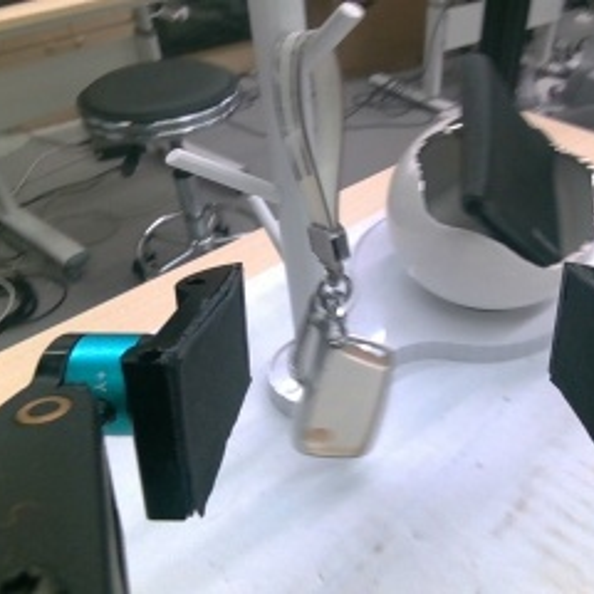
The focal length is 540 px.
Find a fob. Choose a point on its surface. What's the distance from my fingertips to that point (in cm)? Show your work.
Where the fingertips would meet: pixel (400, 332), depth ≈ 11.4 cm
Fob: pixel (347, 382), depth ≈ 23.7 cm
Forward = object depth - fingertip depth = 23.7 - 11.4 = 12.3 cm
Right of the fingertips ≈ -1.3 cm
Down from the fingertips ≈ 3.0 cm
Total distance = √(forward² + right² + down²) = √(12.3² + (-1.3)² + 3.0²) = 12.7 cm
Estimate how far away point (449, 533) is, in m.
0.26
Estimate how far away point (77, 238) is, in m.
1.57
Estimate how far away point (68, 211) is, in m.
1.68
